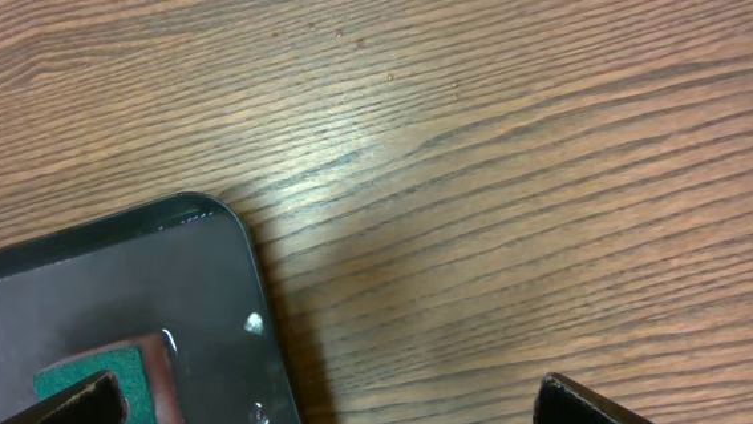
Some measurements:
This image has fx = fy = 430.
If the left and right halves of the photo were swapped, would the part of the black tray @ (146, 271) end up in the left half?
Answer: No
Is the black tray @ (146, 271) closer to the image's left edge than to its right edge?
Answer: Yes
